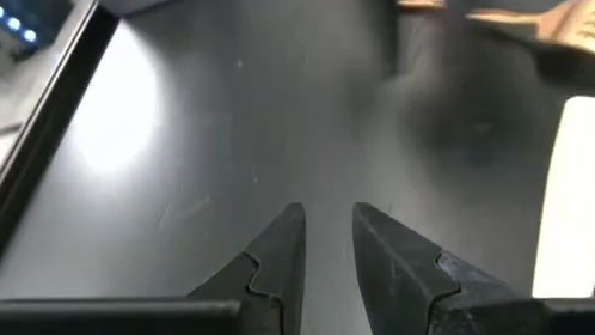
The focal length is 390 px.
(1) Distance of pixel (241,237) from the lens?
Options: 0.987 m | 0.094 m | 0.451 m | 0.206 m
Solution: 0.206 m
(2) In terms of distance from the camera, by what margin does pixel (104,249) exceed pixel (373,288)?
Options: 0.092 m | 0.167 m
Solution: 0.167 m
(3) Tell me how far into the scene pixel (183,96) sits, measured from the camera.
Options: 0.175 m | 0.292 m
Solution: 0.292 m
(4) Find which of pixel (133,174) and pixel (60,47) lies farther from the camera.
Options: pixel (133,174) | pixel (60,47)
Solution: pixel (60,47)
(5) So is pixel (167,103) further from the camera than 0.5 m, would you say?
Options: Yes | No
Solution: No
(6) Not the pixel distance, the real one: how far is pixel (60,47) from pixel (133,174)?
Options: 1.828 m | 3.048 m
Solution: 3.048 m
(7) Estimate how far pixel (241,237) lies from pixel (104,249) in the physical scene.
Options: 0.109 m | 0.232 m | 0.492 m
Solution: 0.109 m
